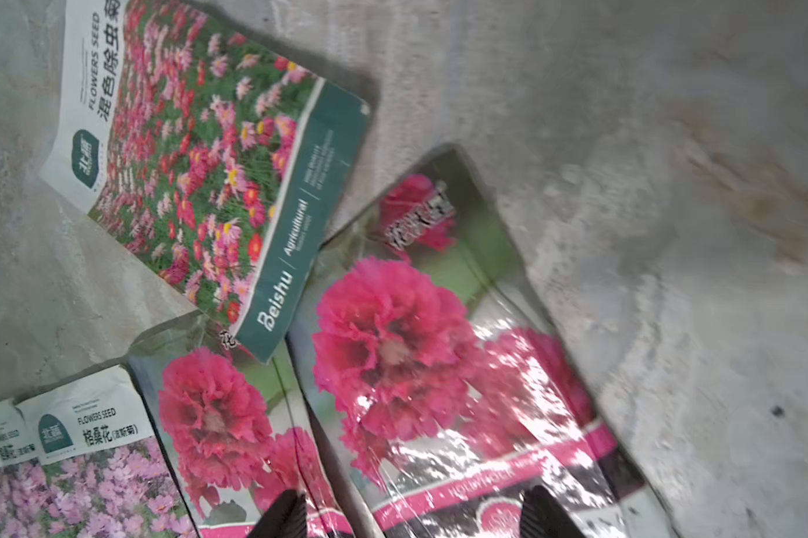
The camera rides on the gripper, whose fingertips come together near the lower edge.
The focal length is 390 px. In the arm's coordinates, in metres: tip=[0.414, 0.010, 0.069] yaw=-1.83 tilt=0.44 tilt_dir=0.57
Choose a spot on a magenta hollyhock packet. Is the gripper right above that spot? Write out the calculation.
Magenta hollyhock packet: pixel (446, 394)
Spot straight below the gripper: (460, 396)
Gap right in the picture ≈ -0.005 m
Gap up in the picture ≈ 0.000 m
Picture right, in the arm's axes = (cos(yaw), sin(yaw)) = (cos(-1.83), sin(-1.83)) = (-0.256, -0.967)
Picture up, in the arm's axes = (-sin(yaw), cos(yaw)) = (0.967, -0.256)
Move = gap right × picture right + gap up × picture up = -0.005 × (-0.256, -0.967) + 0.000 × (0.967, -0.256) = (0.001, 0.005) m
New position = tip + move = (0.414, 0.010) + (0.001, 0.005) = (0.415, 0.015) m
Distance to move = √(0.001² + 0.005²) = 0.005 m
Lined up (within 0.02 m)? 0.005 < 0.02, so yes
